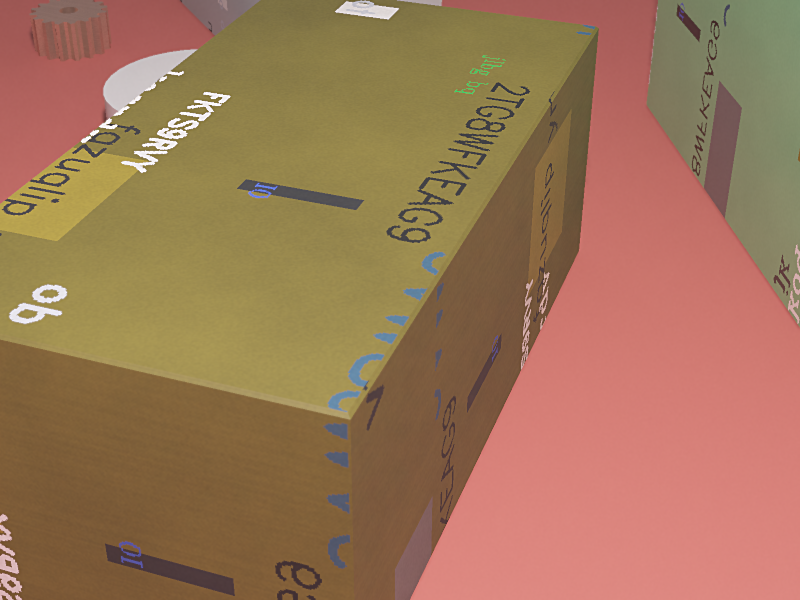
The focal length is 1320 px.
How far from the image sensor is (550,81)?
348mm

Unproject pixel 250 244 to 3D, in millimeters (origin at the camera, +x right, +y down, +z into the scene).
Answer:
(-31, -12, 277)

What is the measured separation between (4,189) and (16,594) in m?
0.20

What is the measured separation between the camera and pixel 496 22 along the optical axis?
0.38 metres

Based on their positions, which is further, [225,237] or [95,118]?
[95,118]

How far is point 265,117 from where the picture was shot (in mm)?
329

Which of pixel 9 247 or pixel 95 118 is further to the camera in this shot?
pixel 95 118

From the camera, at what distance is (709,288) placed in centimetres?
40.6

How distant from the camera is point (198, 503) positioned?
25.4cm

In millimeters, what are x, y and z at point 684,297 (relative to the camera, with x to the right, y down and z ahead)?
(86, -1, 402)

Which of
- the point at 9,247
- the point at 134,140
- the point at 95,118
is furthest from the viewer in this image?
the point at 95,118

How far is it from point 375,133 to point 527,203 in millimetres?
43

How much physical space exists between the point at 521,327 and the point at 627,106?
189mm

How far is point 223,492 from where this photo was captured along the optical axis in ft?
0.82

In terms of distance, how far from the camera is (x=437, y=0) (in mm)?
507

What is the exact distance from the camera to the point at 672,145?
0.49 m

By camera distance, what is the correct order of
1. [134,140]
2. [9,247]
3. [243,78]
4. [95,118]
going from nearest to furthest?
[9,247], [134,140], [243,78], [95,118]

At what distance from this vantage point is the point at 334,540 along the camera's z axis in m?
0.25

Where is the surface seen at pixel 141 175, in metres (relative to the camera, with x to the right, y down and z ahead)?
(-0.059, -0.028, 0.303)

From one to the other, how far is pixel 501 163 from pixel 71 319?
0.11 m

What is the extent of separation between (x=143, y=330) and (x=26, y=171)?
240 mm

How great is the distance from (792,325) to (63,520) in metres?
0.22

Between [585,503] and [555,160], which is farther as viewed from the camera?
[555,160]
